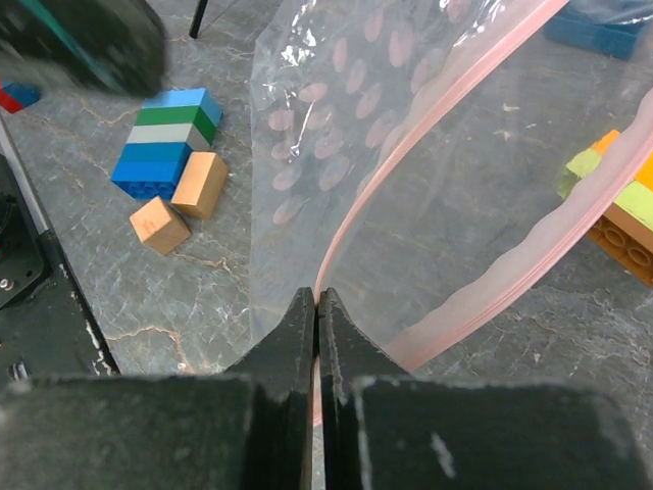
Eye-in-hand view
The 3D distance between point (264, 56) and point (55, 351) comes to 32 cm.
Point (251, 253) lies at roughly 34 cm from the camera.
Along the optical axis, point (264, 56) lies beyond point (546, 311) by 16 cm.
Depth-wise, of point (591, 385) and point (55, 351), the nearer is point (591, 385).
